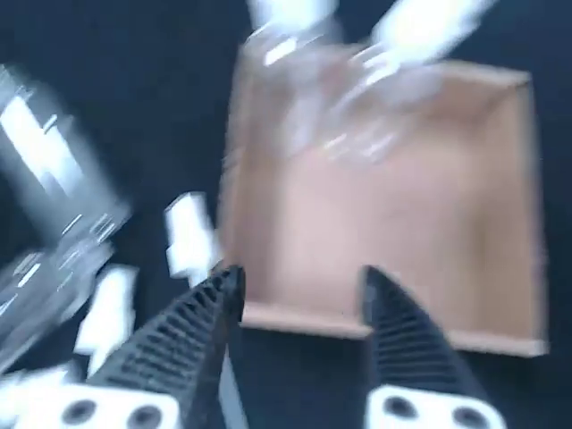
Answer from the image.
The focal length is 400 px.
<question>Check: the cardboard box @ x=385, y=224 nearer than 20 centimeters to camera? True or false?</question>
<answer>False.</answer>
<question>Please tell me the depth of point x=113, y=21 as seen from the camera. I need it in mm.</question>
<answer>Roughly 253 millimeters from the viewpoint.</answer>
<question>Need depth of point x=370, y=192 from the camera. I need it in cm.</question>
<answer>Somewhere near 25.4 centimeters.</answer>
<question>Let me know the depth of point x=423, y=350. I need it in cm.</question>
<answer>9.2 centimeters.</answer>
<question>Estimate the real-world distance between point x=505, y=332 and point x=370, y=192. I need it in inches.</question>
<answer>They're about 4.1 inches apart.</answer>
